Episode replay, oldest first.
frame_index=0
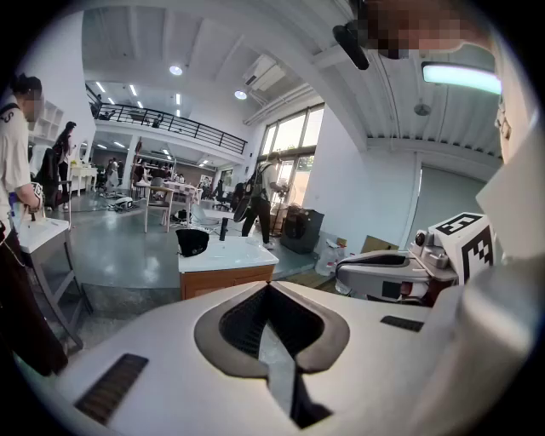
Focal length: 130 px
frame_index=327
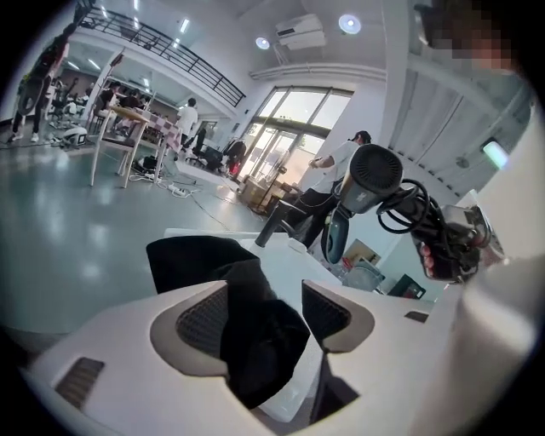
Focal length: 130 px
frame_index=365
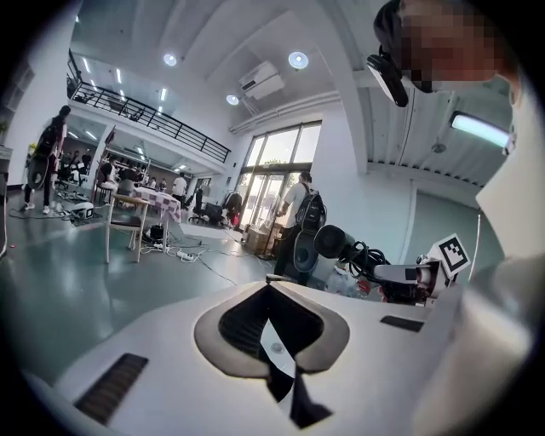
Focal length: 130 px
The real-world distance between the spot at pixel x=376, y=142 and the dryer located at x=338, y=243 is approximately 2.58 m.
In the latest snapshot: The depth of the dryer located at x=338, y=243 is 0.25 m.
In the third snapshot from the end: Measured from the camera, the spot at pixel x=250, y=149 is 6.21 m away.
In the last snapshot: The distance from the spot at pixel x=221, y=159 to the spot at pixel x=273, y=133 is 2.91 m.
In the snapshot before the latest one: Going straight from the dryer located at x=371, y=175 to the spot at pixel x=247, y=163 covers 4.75 m.
